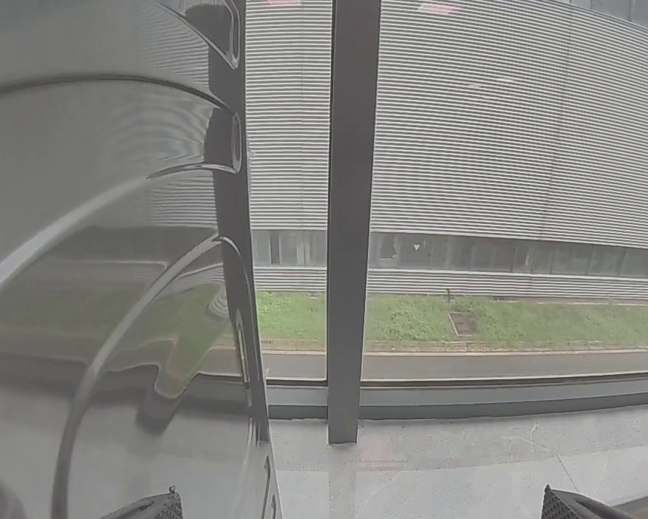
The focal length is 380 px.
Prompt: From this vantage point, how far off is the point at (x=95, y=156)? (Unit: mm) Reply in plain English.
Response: 128 millimeters, roughly.

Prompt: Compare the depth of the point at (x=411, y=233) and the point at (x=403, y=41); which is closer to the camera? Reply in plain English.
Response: The point at (x=403, y=41) is nearer.

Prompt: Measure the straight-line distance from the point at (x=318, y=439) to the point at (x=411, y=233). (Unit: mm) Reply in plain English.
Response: Best guess: 500 millimeters.

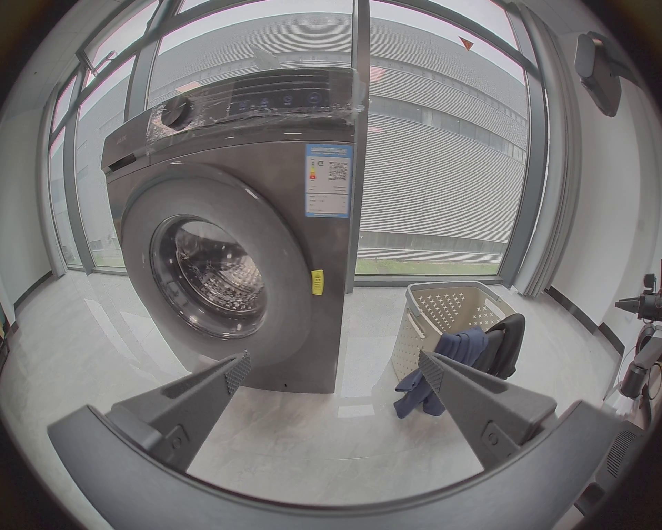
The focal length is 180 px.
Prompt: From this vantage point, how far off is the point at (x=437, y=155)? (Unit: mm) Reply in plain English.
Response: 888 millimeters, roughly.

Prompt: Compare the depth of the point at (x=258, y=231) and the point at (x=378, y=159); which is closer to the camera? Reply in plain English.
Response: The point at (x=258, y=231) is nearer.

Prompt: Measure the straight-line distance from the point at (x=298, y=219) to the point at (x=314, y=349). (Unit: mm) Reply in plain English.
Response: Best guess: 311 millimeters.

